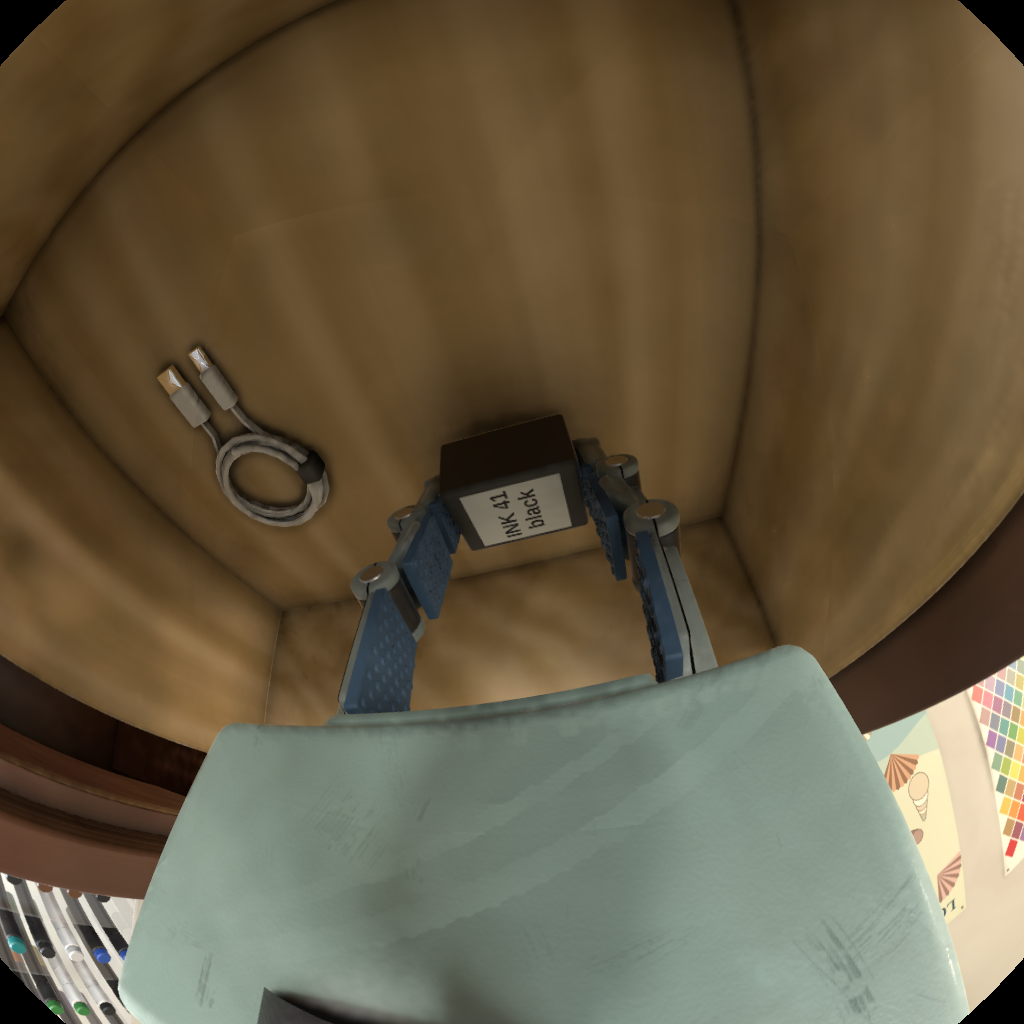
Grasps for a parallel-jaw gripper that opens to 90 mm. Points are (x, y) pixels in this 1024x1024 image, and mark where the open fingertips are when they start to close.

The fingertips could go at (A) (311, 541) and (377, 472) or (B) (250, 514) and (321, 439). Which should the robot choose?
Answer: B

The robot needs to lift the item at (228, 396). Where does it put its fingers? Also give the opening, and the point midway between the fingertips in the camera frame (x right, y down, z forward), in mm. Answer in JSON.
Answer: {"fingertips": [[213, 489], [286, 413]], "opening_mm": 87, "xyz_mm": [-148, -31, 192]}

